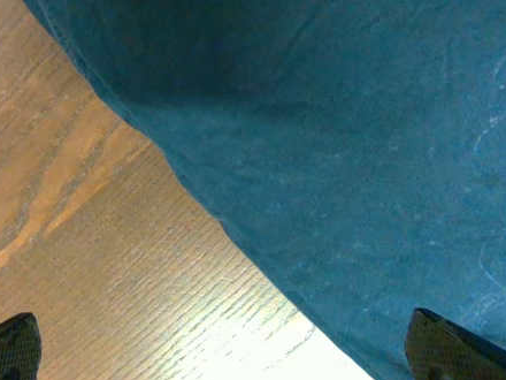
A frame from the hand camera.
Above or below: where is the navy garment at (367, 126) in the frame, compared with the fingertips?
above
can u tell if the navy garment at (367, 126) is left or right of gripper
right
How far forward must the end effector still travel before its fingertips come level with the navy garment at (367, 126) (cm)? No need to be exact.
15
